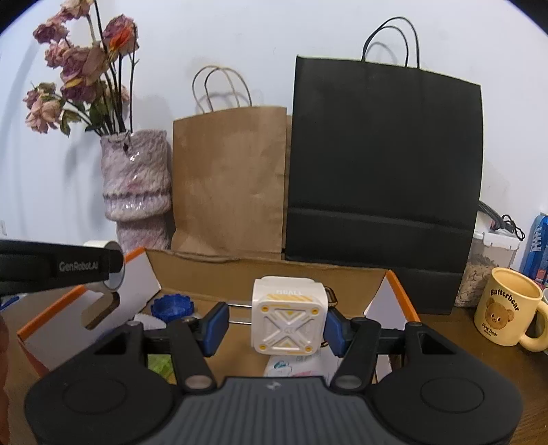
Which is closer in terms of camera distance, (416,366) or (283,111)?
(416,366)

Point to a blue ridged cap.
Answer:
(171,306)

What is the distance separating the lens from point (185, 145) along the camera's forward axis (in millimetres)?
388

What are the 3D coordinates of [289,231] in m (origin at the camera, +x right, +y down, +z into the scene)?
(0.018, -0.020, 0.323)

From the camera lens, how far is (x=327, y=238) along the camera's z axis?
12.47 inches

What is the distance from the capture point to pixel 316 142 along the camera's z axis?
28.4 cm

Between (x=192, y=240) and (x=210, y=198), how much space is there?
86mm

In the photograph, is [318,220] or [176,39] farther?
[176,39]

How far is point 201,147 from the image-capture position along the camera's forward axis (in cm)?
37.3

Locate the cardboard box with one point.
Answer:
(274, 270)

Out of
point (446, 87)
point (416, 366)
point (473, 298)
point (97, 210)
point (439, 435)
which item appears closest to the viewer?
point (439, 435)

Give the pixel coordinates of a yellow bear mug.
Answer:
(507, 308)

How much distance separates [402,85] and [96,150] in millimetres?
648

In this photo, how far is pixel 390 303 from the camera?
0.800 feet

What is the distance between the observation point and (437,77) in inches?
8.47

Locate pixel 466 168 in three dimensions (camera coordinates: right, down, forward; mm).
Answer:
(239, -99, 239)

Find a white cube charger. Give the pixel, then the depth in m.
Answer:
(288,315), 0.128 m

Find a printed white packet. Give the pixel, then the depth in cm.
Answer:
[295, 366], 17.1 cm

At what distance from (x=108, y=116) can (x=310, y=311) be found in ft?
1.477

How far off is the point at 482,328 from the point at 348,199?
0.863ft

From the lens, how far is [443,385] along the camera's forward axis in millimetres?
46

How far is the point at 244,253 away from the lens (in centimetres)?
38.2
